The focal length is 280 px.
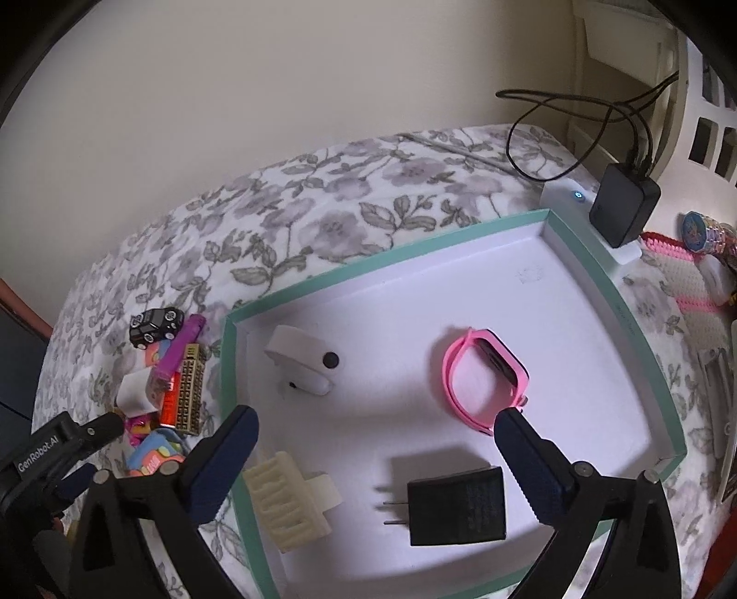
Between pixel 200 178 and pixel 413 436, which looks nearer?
pixel 413 436

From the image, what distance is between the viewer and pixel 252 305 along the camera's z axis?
0.688 feet

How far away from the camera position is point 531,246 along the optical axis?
0.22 meters

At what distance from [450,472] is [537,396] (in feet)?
0.25

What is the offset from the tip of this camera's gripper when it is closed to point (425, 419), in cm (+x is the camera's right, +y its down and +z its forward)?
(3.1, 2.3, 4.0)

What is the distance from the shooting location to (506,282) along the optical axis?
20.5cm

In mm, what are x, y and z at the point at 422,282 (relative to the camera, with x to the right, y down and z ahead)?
(39, -33, 220)

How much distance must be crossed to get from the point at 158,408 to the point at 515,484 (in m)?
0.28

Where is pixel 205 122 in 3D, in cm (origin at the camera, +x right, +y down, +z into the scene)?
(-27.3, -32.7, 31.1)

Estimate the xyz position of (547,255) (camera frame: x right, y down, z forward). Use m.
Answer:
(0.153, -0.061, 0.210)

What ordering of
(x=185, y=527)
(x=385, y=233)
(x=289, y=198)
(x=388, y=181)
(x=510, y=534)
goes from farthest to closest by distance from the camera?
(x=289, y=198) → (x=388, y=181) → (x=385, y=233) → (x=510, y=534) → (x=185, y=527)

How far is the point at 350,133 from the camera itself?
0.37 metres

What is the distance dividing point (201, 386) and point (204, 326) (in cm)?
6.5

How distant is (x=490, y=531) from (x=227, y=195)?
50.8 centimetres

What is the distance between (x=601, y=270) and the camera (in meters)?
0.16

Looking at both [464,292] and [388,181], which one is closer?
[464,292]

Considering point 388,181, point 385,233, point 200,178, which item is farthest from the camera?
point 200,178

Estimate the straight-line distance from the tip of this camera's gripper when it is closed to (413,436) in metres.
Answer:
0.06

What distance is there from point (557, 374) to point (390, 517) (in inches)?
5.66

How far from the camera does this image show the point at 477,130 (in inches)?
13.36

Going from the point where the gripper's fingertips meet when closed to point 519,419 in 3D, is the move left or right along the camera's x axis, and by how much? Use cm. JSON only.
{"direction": "right", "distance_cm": 5.2}

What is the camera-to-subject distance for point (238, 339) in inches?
8.48

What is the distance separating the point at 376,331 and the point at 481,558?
17.5 centimetres

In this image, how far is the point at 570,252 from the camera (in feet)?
0.63

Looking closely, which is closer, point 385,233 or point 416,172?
point 385,233

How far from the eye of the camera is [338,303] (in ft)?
0.74

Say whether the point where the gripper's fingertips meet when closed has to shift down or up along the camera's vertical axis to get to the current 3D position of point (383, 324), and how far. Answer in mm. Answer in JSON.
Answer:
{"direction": "up", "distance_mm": 37}
